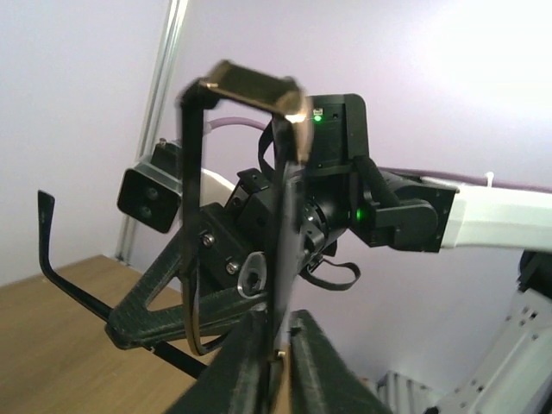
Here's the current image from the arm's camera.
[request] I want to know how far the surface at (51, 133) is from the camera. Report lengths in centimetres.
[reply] 61.4 cm
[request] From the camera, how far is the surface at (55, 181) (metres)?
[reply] 0.659 m
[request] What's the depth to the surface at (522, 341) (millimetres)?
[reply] 372 mm
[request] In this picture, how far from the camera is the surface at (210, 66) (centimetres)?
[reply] 77.5 cm
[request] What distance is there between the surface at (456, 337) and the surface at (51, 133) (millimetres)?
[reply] 887 mm
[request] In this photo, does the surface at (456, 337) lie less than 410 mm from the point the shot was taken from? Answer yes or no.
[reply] no
